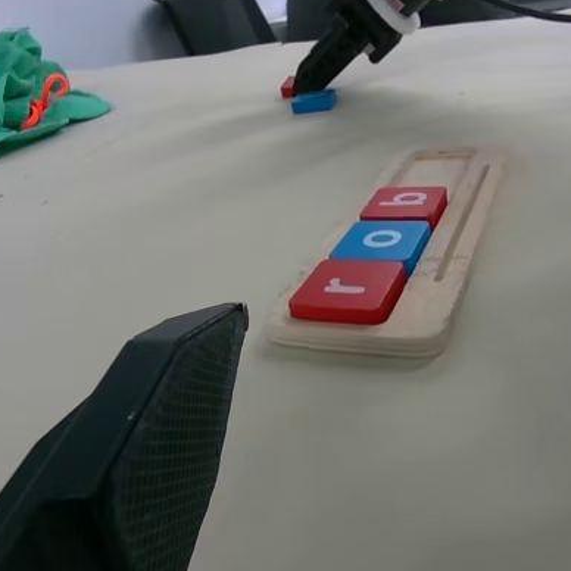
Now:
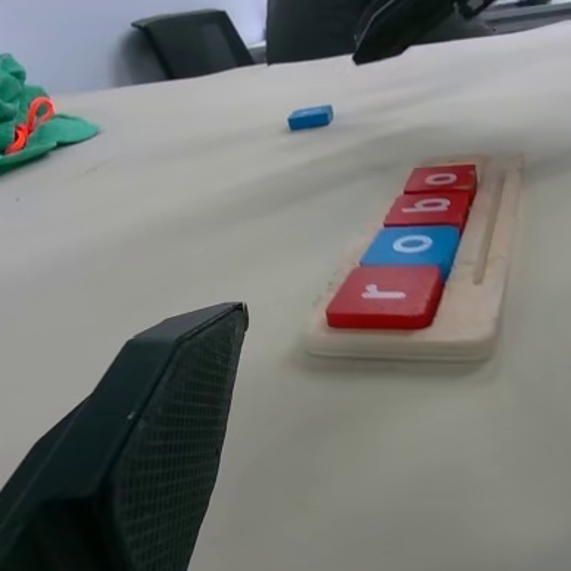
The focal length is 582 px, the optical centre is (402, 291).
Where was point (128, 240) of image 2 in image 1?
[123, 222]
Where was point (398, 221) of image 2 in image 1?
[373, 214]
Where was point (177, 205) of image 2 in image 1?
[173, 188]
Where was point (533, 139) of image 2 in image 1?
[525, 131]
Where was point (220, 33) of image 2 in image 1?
[241, 7]
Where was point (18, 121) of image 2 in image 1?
[33, 97]
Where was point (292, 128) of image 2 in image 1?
[295, 112]
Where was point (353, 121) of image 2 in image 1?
[355, 106]
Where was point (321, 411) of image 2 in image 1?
[274, 398]
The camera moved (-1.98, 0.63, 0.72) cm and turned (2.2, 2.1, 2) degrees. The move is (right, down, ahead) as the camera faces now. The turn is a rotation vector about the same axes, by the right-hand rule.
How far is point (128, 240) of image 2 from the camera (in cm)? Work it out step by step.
Same point in image 1: (123, 222)
Lens distortion: small
With the camera's turn undone = (123, 222) rotated by (-2.2, -2.1, -2) degrees = (95, 254)
Parallax in x = 95 - 128 = -33 px
Pixels from centre = 95 - 402 = -307 px
Depth = (focal length * move right - pixels from centre * move ahead) / parallax = (582 * (-1.98) - (-307) * 0.72) / (-33) = (-1152.36 - (-221.04)) / (-33) = -931.32 / (-33) = 28.2 cm
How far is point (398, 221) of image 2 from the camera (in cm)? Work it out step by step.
Same point in image 1: (373, 214)
Lens distortion: small
With the camera's turn undone = (373, 214) rotated by (-2.2, -2.1, -2) degrees = (349, 238)
Parallax in x = 349 - 398 = -49 px
Pixels from centre = 349 - 402 = -53 px
Depth = (focal length * move right - pixels from centre * move ahead) / parallax = (582 * (-1.98) - (-53) * 0.72) / (-49) = (-1152.36 - (-38.16)) / (-49) = -1114.2 / (-49) = 22.7 cm
